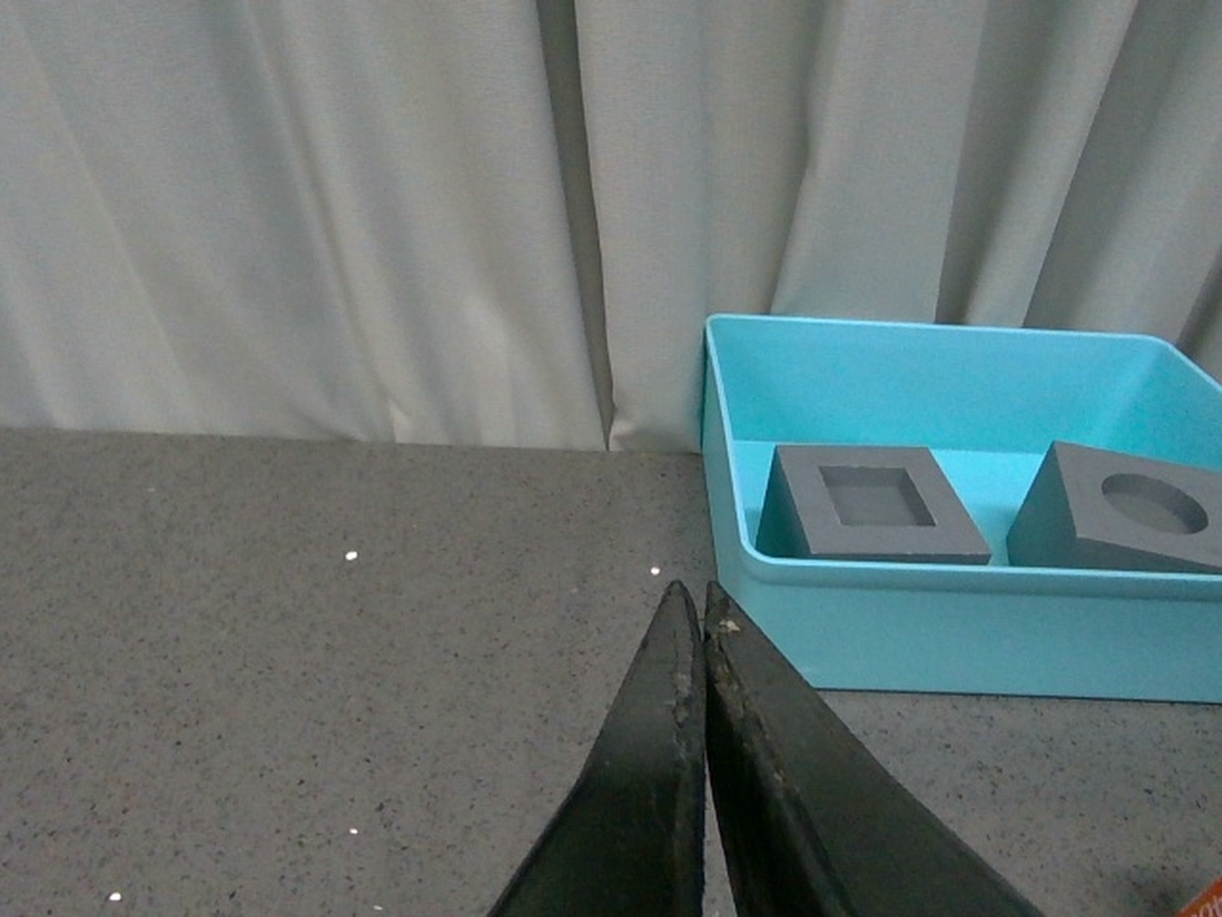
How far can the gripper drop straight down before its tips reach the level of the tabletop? About 24.8 cm
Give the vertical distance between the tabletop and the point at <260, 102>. About 23.0 cm
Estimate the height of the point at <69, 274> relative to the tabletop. About 12.4 cm
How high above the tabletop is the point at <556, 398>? About 4.4 cm
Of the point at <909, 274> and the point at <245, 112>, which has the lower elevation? The point at <909, 274>
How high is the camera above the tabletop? About 32.3 cm
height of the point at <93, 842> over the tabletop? About 0.0 cm
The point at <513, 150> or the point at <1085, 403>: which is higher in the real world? The point at <513, 150>
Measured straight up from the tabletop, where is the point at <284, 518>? About 0.0 cm
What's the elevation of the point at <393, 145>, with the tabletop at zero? About 20.9 cm
